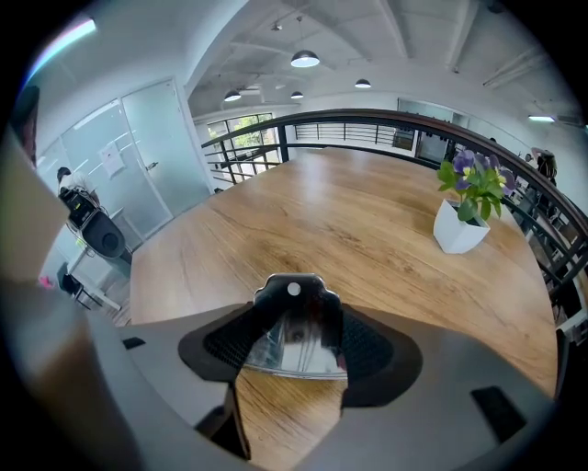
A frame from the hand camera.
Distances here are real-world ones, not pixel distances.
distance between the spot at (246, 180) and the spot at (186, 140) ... 2.714 metres.
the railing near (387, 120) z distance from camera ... 0.525 metres.
